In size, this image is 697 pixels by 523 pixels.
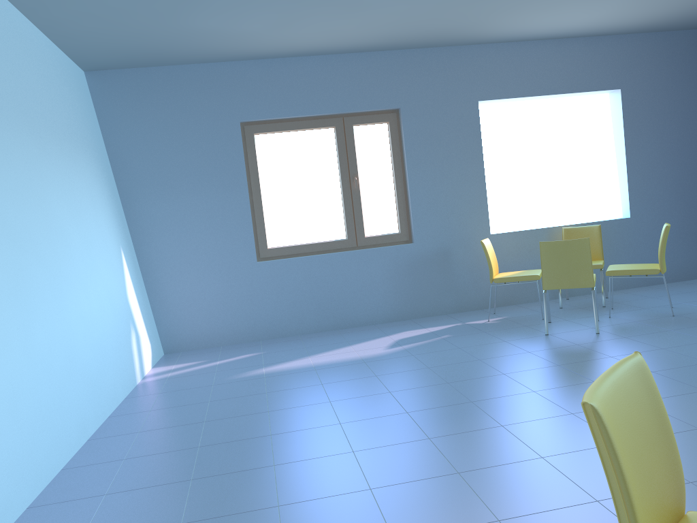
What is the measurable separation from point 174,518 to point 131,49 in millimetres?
3696

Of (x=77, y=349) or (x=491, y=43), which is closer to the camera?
(x=77, y=349)

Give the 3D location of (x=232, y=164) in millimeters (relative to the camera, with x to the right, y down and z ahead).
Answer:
(-1032, -862, 5365)

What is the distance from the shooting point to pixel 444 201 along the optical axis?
570 cm

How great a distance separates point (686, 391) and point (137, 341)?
3587 millimetres

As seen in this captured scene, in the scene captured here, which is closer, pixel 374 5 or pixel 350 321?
pixel 374 5

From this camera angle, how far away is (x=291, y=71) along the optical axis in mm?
5403

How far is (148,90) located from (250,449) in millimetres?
3580

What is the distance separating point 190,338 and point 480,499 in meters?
3.76

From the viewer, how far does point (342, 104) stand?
18.0 ft

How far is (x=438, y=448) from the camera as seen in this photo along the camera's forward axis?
8.60 feet

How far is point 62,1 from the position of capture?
360 centimetres

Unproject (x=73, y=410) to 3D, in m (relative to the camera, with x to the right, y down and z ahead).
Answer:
(-1.41, 0.77, 3.11)

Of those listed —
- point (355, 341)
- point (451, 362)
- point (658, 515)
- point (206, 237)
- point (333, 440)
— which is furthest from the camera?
point (206, 237)

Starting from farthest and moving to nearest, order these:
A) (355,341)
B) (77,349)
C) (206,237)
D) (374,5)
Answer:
(206,237)
(355,341)
(374,5)
(77,349)

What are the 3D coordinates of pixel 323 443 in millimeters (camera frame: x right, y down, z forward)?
(-116, 853, 2827)

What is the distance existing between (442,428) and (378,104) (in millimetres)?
3498

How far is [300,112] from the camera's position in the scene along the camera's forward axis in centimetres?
544

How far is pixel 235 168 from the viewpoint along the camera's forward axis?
17.6 ft

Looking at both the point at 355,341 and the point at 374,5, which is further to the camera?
the point at 355,341

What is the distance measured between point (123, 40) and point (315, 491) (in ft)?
11.8

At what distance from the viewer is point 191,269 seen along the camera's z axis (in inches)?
211

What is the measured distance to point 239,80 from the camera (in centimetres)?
533
